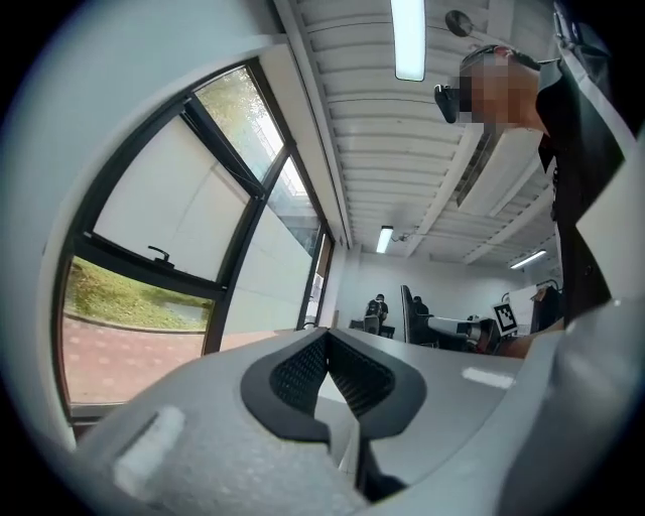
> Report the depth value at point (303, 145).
Close to 1.54m.
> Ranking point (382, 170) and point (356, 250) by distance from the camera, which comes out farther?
Point (356, 250) is deeper.
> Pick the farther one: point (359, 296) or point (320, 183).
It's point (359, 296).
